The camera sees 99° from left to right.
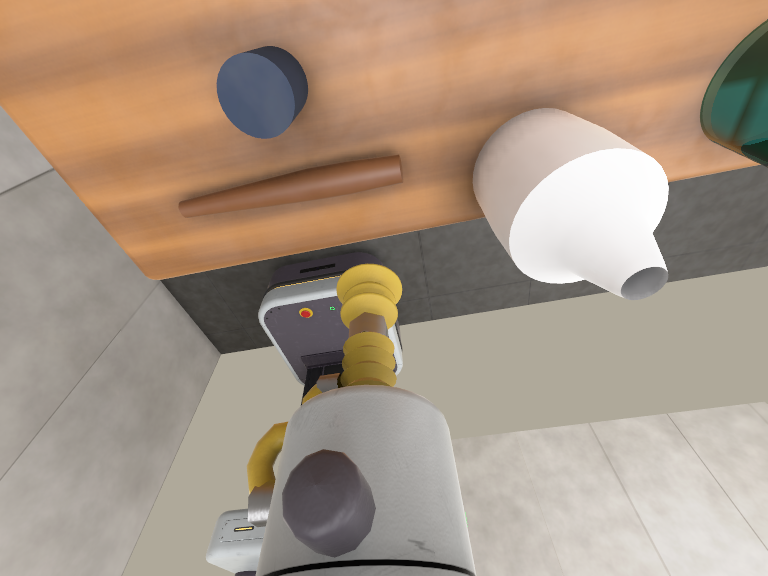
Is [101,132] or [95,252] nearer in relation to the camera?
[101,132]

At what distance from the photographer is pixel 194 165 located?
0.833ft

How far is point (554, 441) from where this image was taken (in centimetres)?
221.9

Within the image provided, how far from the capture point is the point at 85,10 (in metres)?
0.195

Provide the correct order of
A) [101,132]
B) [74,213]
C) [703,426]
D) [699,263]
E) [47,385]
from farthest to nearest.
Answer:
[703,426]
[699,263]
[74,213]
[47,385]
[101,132]

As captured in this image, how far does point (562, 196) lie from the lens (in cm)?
17.2

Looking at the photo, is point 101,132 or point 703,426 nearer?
point 101,132

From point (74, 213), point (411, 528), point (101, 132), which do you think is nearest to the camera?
point (411, 528)

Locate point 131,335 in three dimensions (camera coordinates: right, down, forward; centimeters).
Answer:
(-92.8, 17.4, 120.4)

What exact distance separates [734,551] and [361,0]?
276.6 cm

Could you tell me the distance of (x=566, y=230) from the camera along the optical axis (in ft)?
0.573

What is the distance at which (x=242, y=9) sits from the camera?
0.196 meters

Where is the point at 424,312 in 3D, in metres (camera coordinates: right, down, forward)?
(0.191, 0.115, 1.544)

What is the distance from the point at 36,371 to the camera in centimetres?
89.8

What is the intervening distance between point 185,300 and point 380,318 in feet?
5.295

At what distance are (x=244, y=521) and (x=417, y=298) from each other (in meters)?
1.001

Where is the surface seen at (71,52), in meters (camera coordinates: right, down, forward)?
(-0.198, -0.149, 0.207)

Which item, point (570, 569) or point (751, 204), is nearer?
point (751, 204)

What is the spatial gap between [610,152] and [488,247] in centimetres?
119.9

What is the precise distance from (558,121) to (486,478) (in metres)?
2.417

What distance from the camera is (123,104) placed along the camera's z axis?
226 millimetres

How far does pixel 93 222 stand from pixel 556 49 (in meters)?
1.450

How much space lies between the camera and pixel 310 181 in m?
0.242
